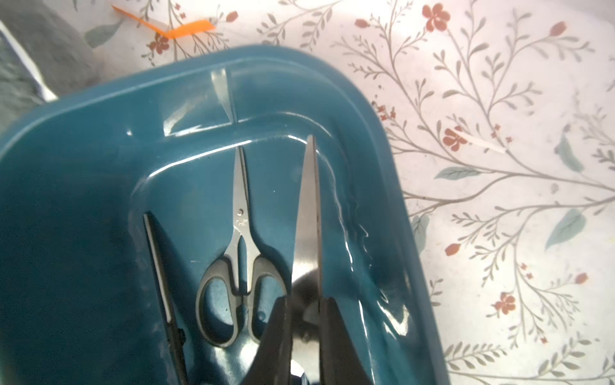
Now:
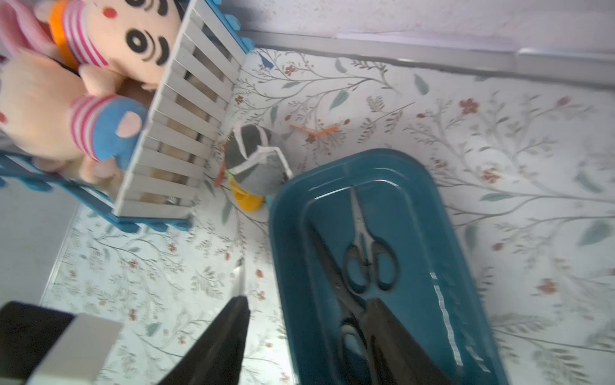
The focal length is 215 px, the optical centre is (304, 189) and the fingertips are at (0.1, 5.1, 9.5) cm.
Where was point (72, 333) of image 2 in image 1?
out of view
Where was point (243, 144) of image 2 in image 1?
out of view
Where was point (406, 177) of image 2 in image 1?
[332, 134]
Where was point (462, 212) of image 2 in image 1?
[411, 196]
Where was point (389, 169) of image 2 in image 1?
[305, 117]
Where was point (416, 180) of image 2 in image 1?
[351, 129]
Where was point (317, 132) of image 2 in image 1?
[172, 30]
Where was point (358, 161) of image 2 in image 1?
[245, 78]
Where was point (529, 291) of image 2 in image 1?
[484, 311]
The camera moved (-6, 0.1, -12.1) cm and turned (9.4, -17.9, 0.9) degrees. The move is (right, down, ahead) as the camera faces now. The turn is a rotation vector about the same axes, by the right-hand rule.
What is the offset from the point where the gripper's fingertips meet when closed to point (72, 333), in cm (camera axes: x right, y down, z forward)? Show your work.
In image 1: out of view, so can't triangulate
Estimated depth: about 9.7 cm
Right of the camera: about -10.5 cm
Down from the camera: about 6.1 cm
Offset = (right, down, depth) - fingertips = (-10.5, 6.1, 9.7) - (0.1, 5.1, 9.5) = (-10.6, 1.0, 0.2) cm
Is that point where the fingertips would close? no
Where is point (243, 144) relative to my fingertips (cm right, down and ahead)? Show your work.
In image 1: out of view, so can't triangulate
Estimated depth: about 25.2 cm
Right of the camera: about -7.1 cm
Down from the camera: about -4.9 cm
Offset = (right, down, depth) - fingertips = (-7.1, -4.9, 25.2) - (0.1, 5.1, 9.5) = (-7.2, -10.0, 15.7) cm
Is that point where the fingertips would close? no
